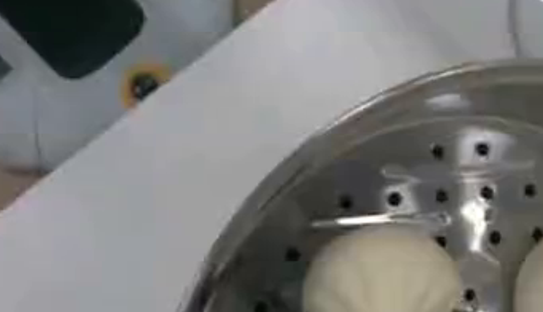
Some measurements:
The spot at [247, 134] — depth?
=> 16.0 inches.
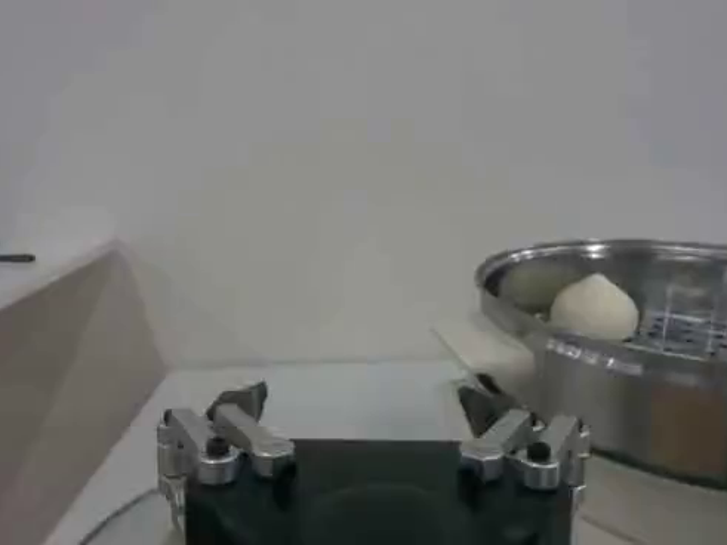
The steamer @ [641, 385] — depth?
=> 10.6 inches.
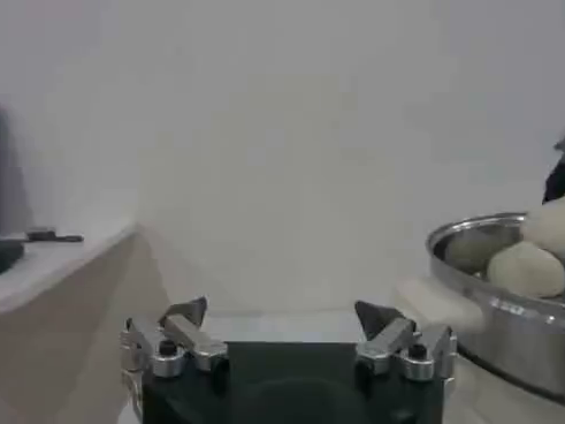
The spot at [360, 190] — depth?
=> 27.3 inches.
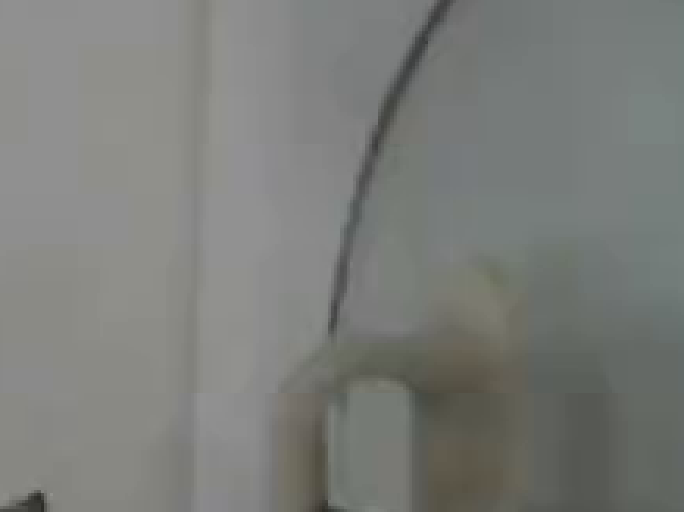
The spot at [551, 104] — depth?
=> 10.6 inches.
